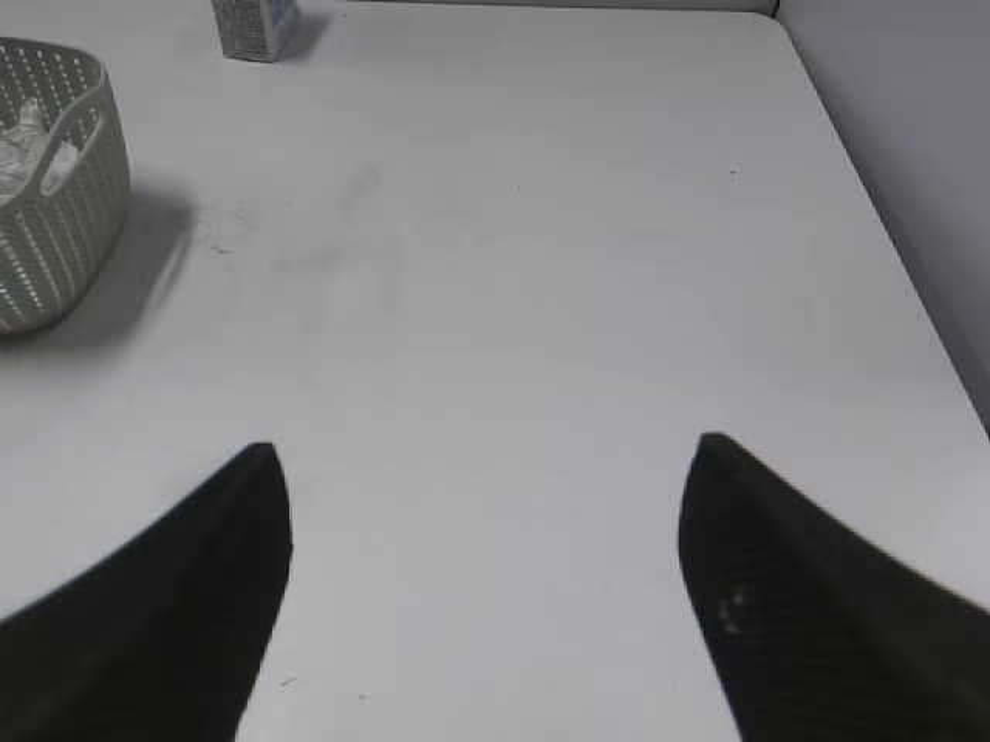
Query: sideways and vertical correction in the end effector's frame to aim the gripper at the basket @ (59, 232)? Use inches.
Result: You'd move 8.2 in left and 1.3 in down.
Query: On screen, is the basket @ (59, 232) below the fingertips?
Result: No.
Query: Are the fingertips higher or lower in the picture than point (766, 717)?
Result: The fingertips are higher in the picture.
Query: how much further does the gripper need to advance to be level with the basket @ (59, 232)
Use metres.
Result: Something like 0.272 m.
